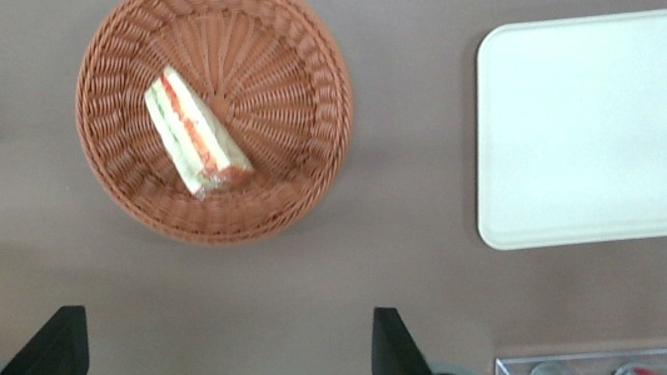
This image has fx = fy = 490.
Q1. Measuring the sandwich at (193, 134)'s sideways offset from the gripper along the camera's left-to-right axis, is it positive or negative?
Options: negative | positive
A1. negative

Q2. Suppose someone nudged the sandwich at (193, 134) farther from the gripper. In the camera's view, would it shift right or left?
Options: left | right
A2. left

